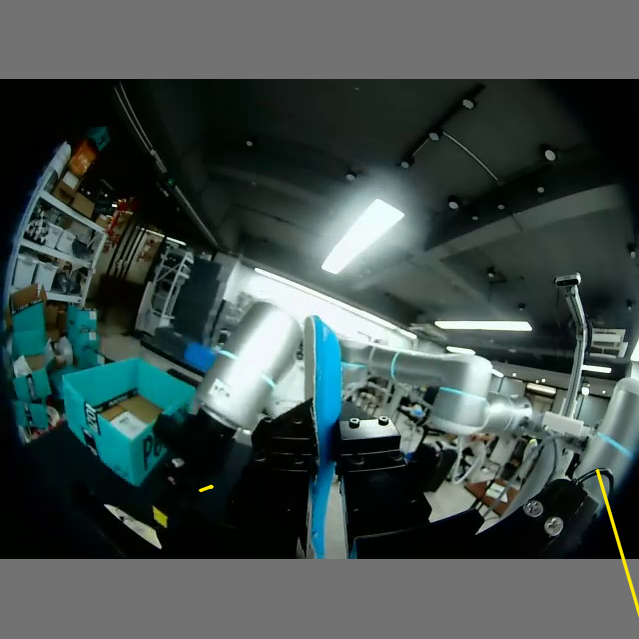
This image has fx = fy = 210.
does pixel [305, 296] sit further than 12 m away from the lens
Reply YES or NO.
NO.
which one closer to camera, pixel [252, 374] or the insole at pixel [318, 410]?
The insole at pixel [318, 410].
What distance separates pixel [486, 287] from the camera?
2.75 m.
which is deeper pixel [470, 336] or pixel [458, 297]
Pixel [470, 336].
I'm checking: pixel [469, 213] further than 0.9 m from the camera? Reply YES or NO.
YES.
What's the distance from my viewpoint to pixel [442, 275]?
2.93 m.
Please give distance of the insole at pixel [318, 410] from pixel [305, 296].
4.92 m.
